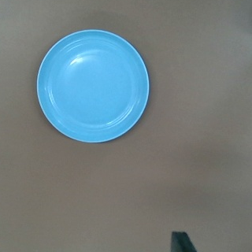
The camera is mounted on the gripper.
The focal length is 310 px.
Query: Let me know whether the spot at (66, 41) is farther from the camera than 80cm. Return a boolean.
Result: false
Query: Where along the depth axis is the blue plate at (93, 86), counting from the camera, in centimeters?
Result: 55.6cm
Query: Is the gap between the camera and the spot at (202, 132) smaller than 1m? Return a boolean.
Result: true
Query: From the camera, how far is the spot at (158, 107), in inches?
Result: 22.5in
